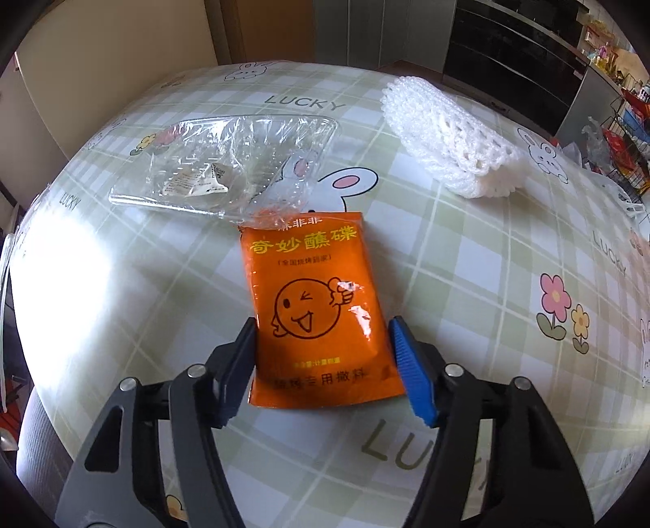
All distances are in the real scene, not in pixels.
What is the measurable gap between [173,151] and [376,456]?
0.301 m

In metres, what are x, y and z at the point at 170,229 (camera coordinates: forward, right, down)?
(0.158, -0.115, -0.023)

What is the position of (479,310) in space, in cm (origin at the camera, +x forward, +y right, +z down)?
(12.7, 9.2, 3.0)

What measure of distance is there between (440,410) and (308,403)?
0.197ft

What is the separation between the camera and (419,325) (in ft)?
0.410

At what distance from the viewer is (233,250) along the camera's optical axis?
14.8 centimetres

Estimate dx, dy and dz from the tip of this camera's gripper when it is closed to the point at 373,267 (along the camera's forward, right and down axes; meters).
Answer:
(0.012, 0.026, -0.032)

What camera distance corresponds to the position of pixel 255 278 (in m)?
0.121

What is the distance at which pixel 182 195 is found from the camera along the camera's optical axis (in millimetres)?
169

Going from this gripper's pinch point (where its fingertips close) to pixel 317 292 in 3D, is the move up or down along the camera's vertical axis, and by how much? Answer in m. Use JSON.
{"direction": "up", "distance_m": 0.021}

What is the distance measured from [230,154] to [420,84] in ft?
0.553

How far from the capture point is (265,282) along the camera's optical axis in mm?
120

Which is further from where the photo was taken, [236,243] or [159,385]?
[236,243]

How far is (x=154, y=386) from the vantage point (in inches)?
2.62

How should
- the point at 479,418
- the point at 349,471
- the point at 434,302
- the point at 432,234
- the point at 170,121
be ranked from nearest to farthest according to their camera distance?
the point at 479,418, the point at 349,471, the point at 434,302, the point at 432,234, the point at 170,121

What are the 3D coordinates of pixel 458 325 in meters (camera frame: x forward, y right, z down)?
(0.124, 0.075, 0.037)

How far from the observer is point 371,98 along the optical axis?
240mm

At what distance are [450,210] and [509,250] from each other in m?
0.054

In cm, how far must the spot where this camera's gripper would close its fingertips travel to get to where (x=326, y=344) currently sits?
2.1

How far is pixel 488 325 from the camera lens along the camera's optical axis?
0.122m

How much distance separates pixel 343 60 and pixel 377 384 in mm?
1329

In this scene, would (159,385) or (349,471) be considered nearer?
(159,385)

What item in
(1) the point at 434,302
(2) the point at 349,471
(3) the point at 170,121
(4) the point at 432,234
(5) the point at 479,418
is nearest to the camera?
(5) the point at 479,418

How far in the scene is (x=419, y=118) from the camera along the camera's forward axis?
153 millimetres

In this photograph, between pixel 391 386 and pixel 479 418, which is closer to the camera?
pixel 479 418

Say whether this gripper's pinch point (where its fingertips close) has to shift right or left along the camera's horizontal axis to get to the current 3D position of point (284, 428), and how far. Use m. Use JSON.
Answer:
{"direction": "left", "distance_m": 0.021}

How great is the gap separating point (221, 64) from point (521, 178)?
75.4 cm
